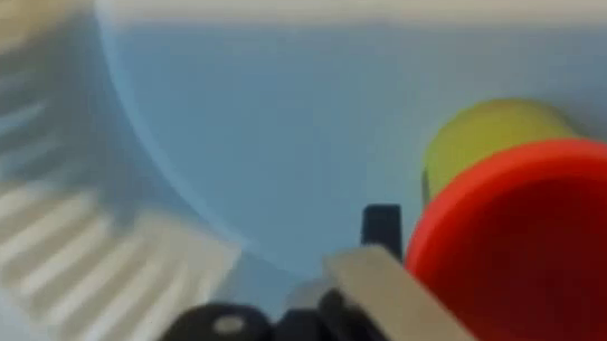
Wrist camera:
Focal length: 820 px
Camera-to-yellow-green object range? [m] Depth: 0.163 metres.
